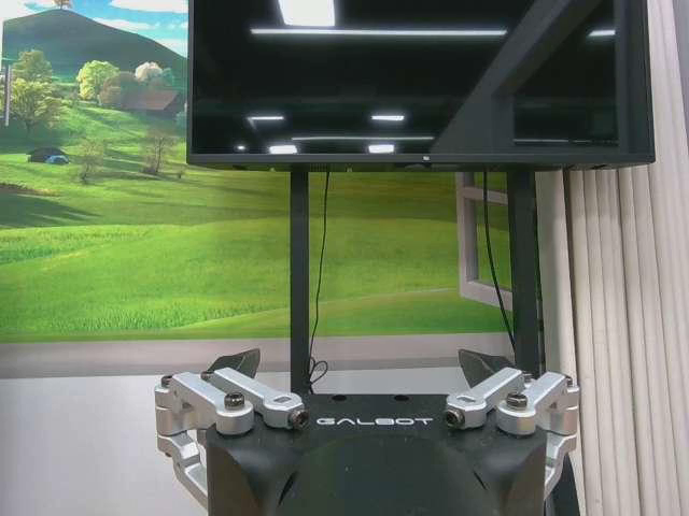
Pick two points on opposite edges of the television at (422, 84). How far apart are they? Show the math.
Real size ~ 96.0 cm
Edges: (190, 84), (649, 84)
Size in pixels = 649 - 190 = 459 px
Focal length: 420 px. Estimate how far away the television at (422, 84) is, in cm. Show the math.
Distance = focal length * real size / size in pixels = 420 * 96.0 / 459 = 87.8 cm
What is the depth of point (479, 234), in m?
1.110
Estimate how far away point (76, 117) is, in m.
1.062
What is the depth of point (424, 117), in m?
0.862
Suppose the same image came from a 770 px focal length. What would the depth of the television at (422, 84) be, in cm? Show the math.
Distance = focal length * real size / size in pixels = 770 * 96.0 / 459 = 161.0 cm
